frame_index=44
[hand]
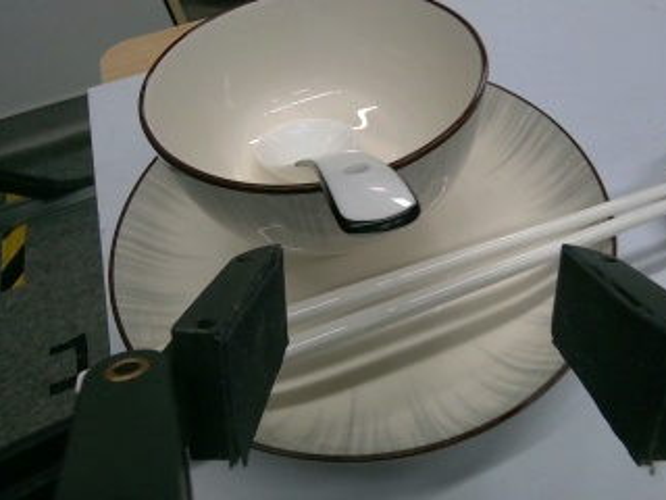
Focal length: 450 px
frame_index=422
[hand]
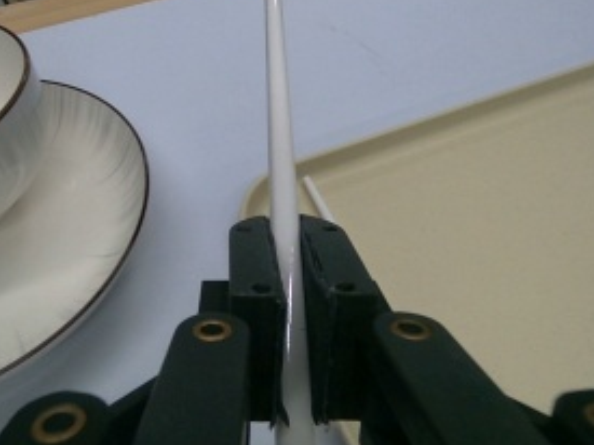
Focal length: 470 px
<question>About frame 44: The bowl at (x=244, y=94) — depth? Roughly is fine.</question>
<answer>18 cm</answer>
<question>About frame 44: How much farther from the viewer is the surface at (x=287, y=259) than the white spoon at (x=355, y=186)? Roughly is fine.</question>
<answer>9 cm</answer>
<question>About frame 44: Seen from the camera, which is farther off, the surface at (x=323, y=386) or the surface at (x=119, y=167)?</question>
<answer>The surface at (x=119, y=167)</answer>
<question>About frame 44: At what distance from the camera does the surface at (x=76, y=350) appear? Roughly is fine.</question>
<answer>90 cm</answer>
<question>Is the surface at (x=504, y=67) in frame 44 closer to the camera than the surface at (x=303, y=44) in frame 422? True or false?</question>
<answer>True</answer>
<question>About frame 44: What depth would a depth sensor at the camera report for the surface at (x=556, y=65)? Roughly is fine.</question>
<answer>25 cm</answer>
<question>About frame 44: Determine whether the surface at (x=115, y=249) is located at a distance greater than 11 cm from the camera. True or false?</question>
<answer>True</answer>
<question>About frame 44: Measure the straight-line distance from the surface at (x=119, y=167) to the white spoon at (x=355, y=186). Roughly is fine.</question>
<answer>19 cm</answer>
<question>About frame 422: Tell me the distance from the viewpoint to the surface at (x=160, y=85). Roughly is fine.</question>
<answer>29 cm</answer>
